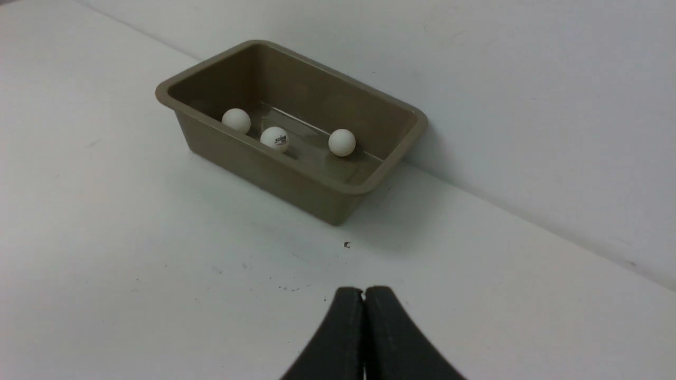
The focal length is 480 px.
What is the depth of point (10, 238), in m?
0.505
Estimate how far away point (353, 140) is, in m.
0.699
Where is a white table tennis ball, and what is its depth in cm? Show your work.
Position in the image: (341, 140)
Endpoints: (328, 142), (355, 142)
Span in pixels = 355 − 328 = 27 px
Real span ≈ 3.9 cm
Depth = focal length × real span / span in pixels = 480 × 3.9 / 27 = 69.3 cm
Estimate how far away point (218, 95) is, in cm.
69.2
